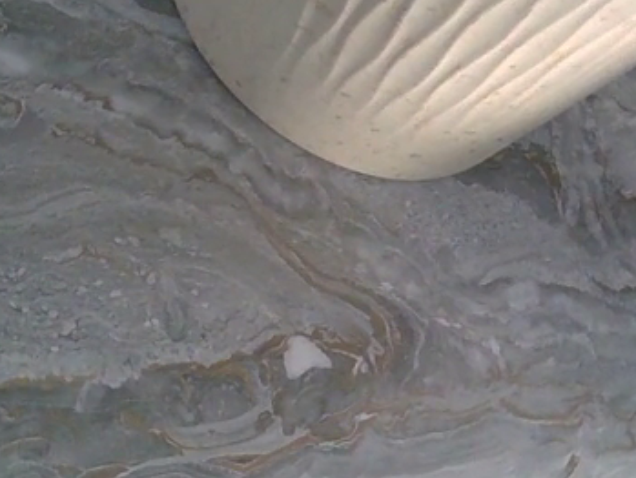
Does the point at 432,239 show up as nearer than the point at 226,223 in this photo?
No

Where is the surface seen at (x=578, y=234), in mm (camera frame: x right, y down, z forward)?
(151, -3, 408)

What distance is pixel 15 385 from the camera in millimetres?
259

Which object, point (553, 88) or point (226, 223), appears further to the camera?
point (226, 223)

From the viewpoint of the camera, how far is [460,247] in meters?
0.37

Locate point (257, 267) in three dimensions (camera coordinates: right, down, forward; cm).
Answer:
(-2.6, 1.3, 31.6)

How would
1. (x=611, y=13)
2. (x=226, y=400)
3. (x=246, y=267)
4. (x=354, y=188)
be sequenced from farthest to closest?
(x=354, y=188)
(x=246, y=267)
(x=226, y=400)
(x=611, y=13)

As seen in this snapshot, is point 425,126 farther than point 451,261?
No

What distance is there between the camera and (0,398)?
0.26 metres

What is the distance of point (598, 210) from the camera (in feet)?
1.39

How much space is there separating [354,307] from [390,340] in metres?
0.02

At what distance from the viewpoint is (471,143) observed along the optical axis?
34.0 centimetres

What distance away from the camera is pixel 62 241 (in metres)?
0.28

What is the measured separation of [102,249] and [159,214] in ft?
0.09

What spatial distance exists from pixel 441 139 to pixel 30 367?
197mm

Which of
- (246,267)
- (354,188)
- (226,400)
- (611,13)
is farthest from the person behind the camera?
(354,188)

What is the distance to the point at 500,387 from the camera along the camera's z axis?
1.133 ft

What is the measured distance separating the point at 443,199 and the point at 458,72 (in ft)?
0.34

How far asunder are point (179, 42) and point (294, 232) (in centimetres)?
10.4

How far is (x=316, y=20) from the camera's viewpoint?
28.2 cm

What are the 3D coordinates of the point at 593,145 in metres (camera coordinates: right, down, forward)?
(0.173, -0.059, 0.443)

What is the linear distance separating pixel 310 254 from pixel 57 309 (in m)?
0.11

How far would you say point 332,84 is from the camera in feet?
1.00
